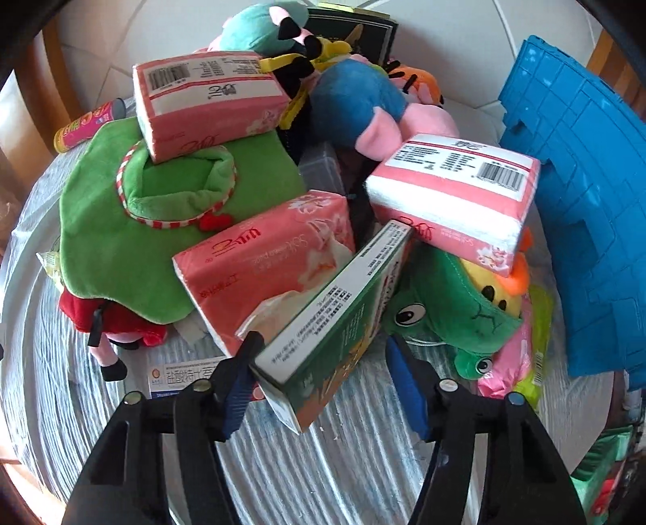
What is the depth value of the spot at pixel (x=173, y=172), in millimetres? Around 146 millimetres.
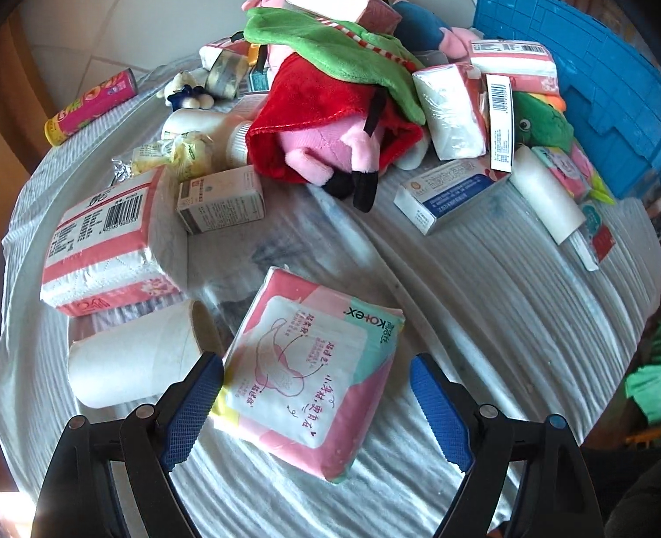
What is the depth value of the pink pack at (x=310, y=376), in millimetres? Around 104 millimetres.
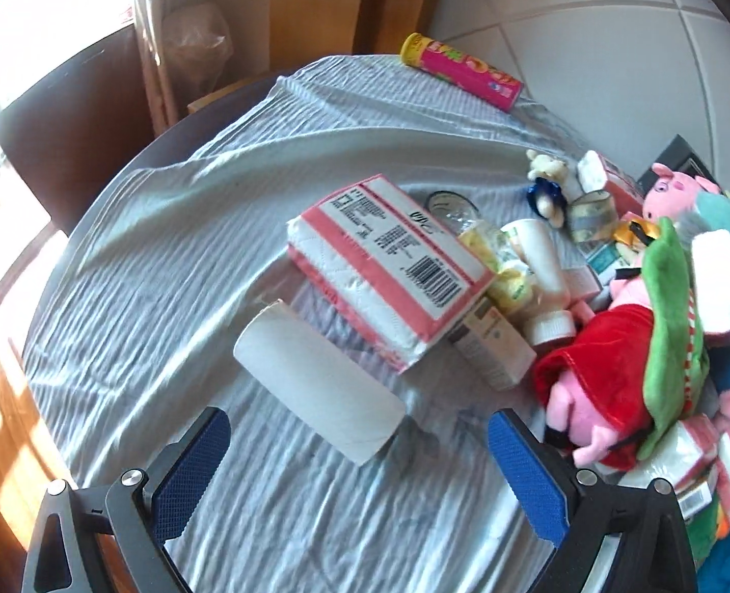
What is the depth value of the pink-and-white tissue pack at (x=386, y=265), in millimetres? Around 184 millimetres.
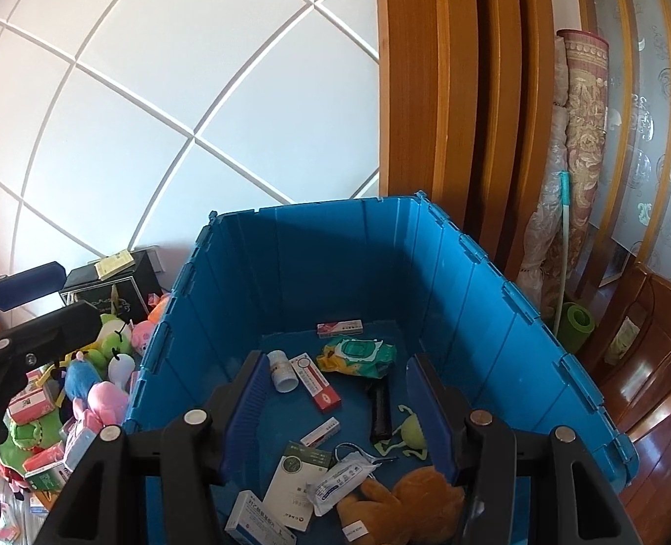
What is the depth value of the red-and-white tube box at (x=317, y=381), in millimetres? Around 548 millimetres.
